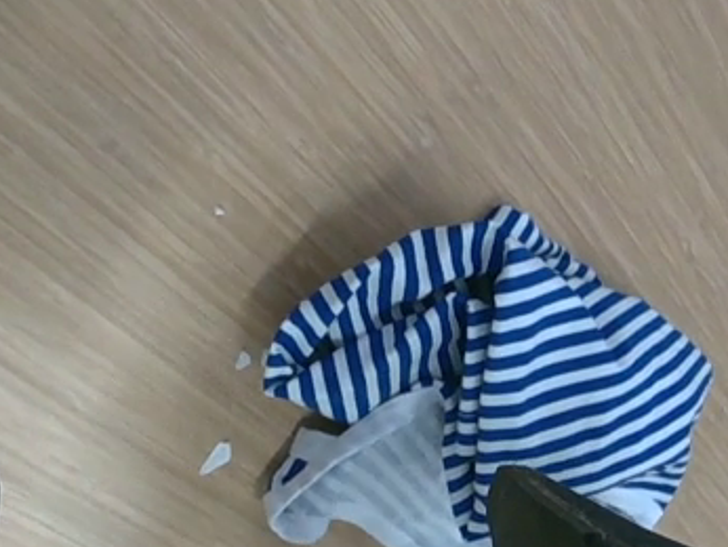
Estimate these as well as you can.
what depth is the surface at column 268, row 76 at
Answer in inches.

Estimated at 12.2 inches.

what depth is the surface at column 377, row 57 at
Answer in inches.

Maybe 13.1 inches.

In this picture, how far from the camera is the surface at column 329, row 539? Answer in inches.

Depth: 14.3 inches.

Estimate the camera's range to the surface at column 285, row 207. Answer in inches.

Roughly 12.7 inches.

